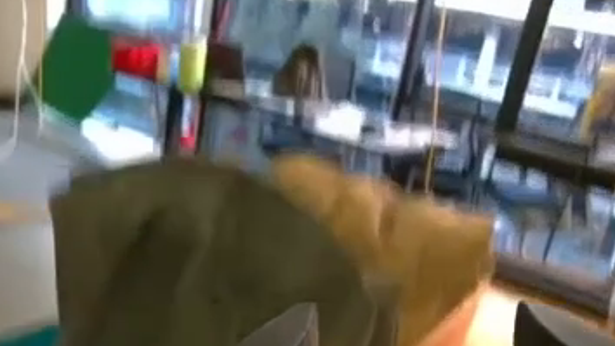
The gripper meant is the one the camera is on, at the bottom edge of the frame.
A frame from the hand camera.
Q: Hey, is the grey-green hats at (183,289) within 0.32 meters of your fingertips right now?
A: yes
